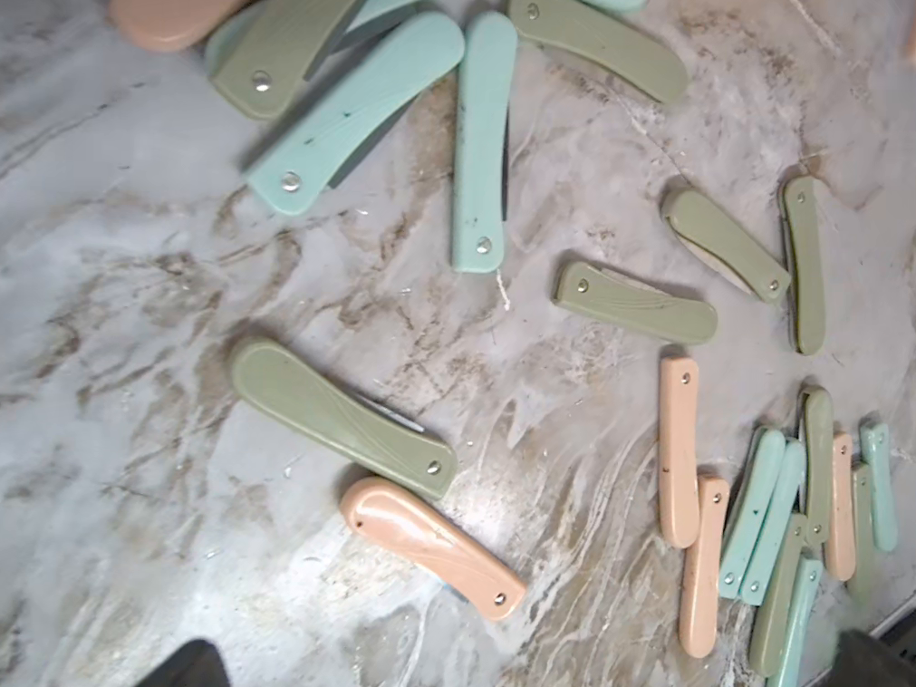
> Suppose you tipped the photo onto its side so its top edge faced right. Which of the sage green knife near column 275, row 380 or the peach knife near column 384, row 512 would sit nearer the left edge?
The peach knife
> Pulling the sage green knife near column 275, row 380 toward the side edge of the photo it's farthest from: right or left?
Right
